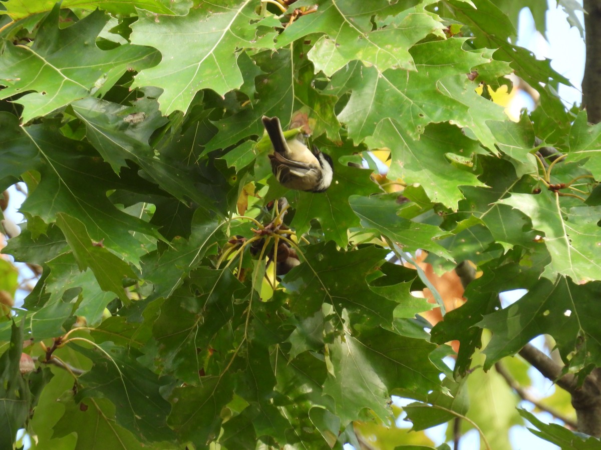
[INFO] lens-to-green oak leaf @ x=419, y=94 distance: 99.4 centimetres
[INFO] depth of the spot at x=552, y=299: 117.9 centimetres
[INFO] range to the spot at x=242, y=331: 109.2 centimetres
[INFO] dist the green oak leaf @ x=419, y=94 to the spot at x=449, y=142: 6.0 centimetres
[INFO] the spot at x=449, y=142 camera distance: 101.4 centimetres
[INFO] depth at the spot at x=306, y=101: 102.4 centimetres
